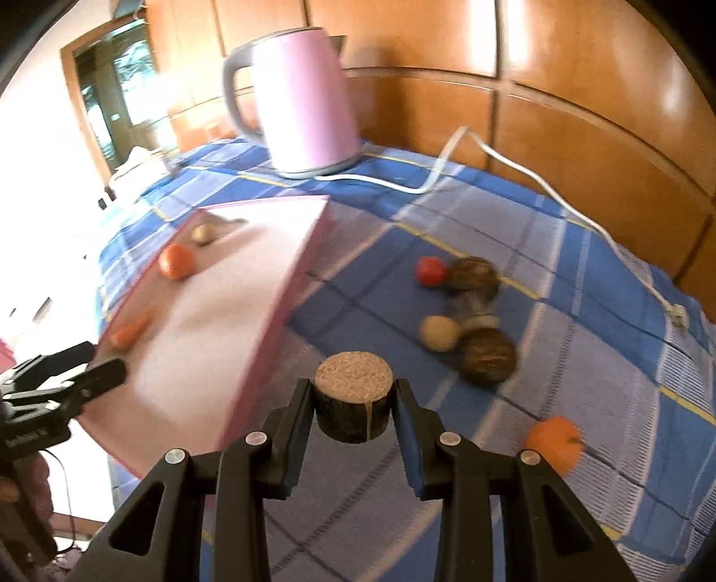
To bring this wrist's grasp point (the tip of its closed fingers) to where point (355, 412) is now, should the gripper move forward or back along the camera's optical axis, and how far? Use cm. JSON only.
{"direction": "back", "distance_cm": 2.8}

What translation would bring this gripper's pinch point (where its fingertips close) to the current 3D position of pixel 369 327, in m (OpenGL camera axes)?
(0.012, 0.026, -0.078)

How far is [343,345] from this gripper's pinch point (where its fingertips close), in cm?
7.0

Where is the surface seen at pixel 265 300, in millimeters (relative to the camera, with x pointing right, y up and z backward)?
(-74, 10, -226)

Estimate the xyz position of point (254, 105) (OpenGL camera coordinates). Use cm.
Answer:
(-28.4, 60.0, -59.5)

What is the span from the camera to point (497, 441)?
14.5 cm

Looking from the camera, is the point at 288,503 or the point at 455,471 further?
the point at 288,503

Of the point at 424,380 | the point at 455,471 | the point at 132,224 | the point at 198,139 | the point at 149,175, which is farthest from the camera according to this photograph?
the point at 198,139

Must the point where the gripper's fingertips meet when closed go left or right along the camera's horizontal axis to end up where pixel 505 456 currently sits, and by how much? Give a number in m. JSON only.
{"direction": "right", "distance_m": 0.048}

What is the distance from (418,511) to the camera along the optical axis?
0.124m

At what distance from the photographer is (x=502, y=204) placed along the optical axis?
0.298m

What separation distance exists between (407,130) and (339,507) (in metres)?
0.528

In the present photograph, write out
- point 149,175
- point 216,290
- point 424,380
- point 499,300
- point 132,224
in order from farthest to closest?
point 149,175
point 132,224
point 216,290
point 499,300
point 424,380

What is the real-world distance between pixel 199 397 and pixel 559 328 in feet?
0.969

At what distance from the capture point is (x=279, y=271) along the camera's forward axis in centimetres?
24.6

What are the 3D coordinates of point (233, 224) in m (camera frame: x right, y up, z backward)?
(-0.151, 0.112, -0.314)

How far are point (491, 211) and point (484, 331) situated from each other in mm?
195

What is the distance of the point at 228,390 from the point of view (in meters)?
0.177

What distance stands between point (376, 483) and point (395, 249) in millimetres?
202

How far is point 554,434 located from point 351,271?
204 millimetres

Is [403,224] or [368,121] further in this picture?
[368,121]

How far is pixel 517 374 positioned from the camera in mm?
172

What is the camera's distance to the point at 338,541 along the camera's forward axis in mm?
114

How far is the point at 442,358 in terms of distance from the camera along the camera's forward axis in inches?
7.36

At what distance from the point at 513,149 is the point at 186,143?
1436 millimetres

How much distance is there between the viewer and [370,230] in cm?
27.5

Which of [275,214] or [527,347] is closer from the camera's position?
[527,347]
